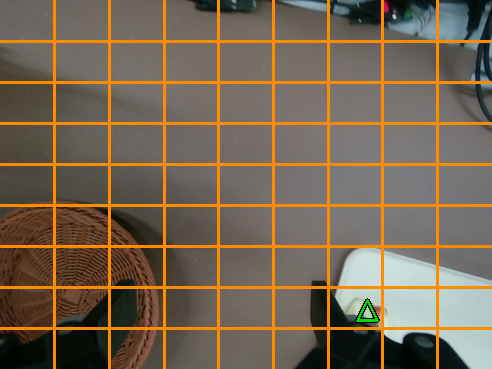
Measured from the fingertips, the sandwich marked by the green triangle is 35.7 cm away.
